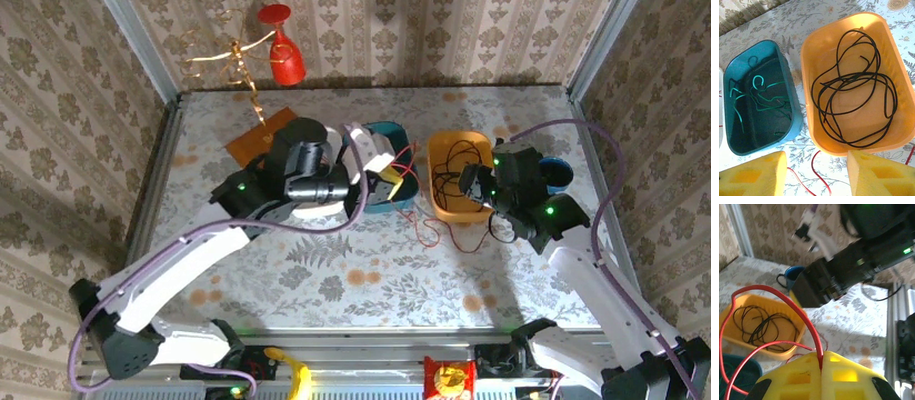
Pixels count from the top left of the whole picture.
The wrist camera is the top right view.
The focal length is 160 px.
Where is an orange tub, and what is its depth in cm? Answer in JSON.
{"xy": [807, 94], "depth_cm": 28.4}
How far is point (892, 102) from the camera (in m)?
0.28
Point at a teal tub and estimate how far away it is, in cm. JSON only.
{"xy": [794, 118], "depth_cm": 27.7}
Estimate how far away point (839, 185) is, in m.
0.28
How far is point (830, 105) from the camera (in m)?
0.29
